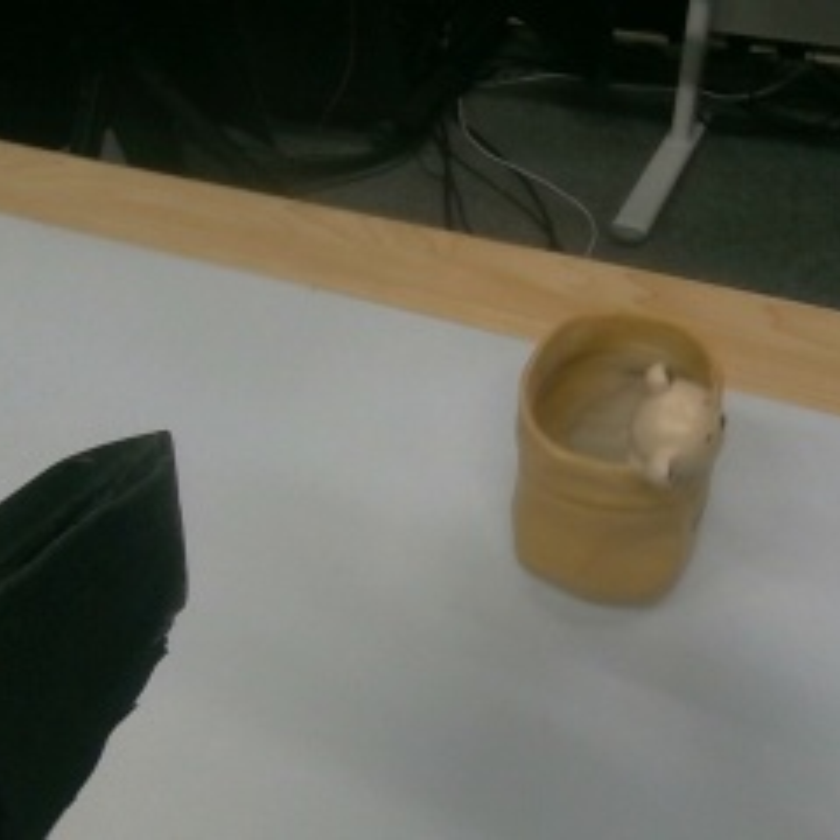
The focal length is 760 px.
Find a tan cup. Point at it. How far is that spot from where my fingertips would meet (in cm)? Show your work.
Where the fingertips would meet: at (535, 464), depth ~ 11.2 cm
Tan cup: at (603, 526), depth ~ 25.4 cm
Forward = object depth - fingertip depth = 25.4 - 11.2 = 14.2 cm
Right of the fingertips ~ 3.4 cm
Down from the fingertips ~ 2.9 cm
Straight-line distance = sqrt(forward**2 + right**2 + down**2) = sqrt(14.2**2 + 3.4**2 + 2.9**2) = 14.9 cm
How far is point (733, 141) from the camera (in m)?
1.791
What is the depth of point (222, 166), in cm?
164.6
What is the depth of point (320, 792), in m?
0.251
